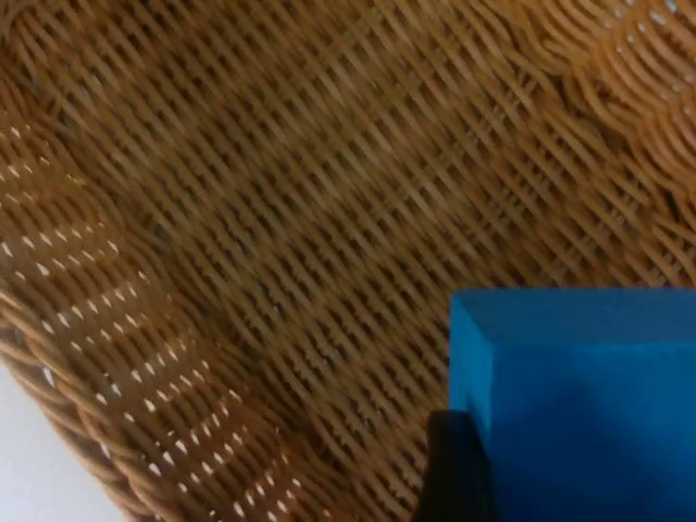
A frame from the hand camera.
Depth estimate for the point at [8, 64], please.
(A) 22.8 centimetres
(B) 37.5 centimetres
A
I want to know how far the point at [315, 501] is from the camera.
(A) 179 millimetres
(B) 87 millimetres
B
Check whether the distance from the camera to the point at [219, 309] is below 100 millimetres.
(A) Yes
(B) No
B
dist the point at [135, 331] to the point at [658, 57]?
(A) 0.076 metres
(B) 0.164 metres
B
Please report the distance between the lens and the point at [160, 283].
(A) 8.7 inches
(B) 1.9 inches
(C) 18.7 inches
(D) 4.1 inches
A
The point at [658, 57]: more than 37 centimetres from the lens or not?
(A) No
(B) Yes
A
